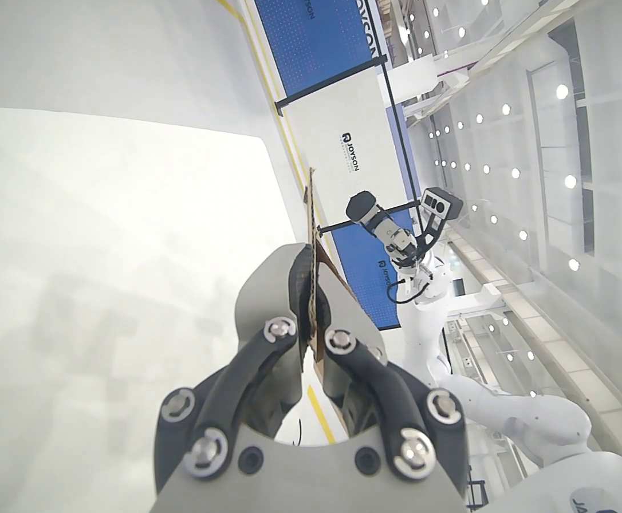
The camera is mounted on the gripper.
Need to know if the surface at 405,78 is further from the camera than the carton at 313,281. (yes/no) yes
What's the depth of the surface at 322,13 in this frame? 254.4 centimeters
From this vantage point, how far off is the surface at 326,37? 260.7 centimeters
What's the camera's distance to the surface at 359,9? 246.4 centimeters
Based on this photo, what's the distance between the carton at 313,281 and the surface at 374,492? 7.9 centimeters
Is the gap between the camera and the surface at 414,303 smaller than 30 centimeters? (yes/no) no
